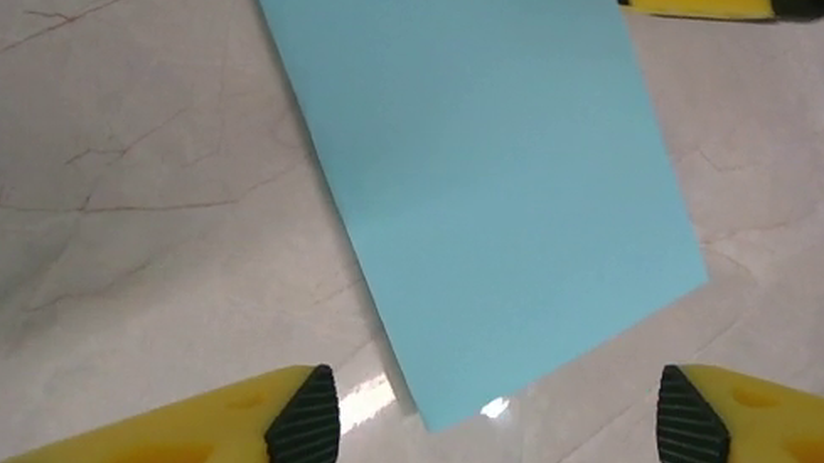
| end effector approach distance the paper at [469, 86] | 11.0 cm. |
| side shift to align with the paper at [469, 86] | Left: 0.7 cm. |
